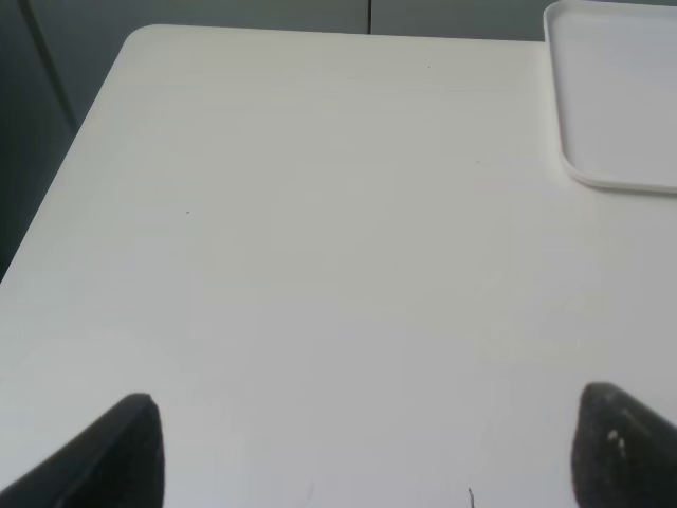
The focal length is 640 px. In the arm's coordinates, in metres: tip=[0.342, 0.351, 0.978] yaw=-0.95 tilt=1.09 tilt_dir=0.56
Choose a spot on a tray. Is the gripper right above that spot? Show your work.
Tray: at (614, 95)
Spot straight below the gripper: below the picture
Gap right in the picture ≈ 0.216 m
Gap up in the picture ≈ 0.338 m
Picture right, in the arm's axes = (cos(yaw), sin(yaw)) = (cos(-0.95), sin(-0.95)) = (0.582, -0.813)
Picture up, in the arm's axes = (-sin(yaw), cos(yaw)) = (0.813, 0.582)
Move = gap right · picture right + gap up · picture up = 0.216 · (0.582, -0.813) + 0.338 · (0.813, 0.582) = (0.401, 0.021) m
New position = tip + move = (0.342, 0.351) + (0.401, 0.021) = (0.743, 0.372) m
Length of the move = √(0.401² + 0.021²) = 0.402 m
Lined up (within 0.02 m)? 0.402 ≥ 0.02, so no
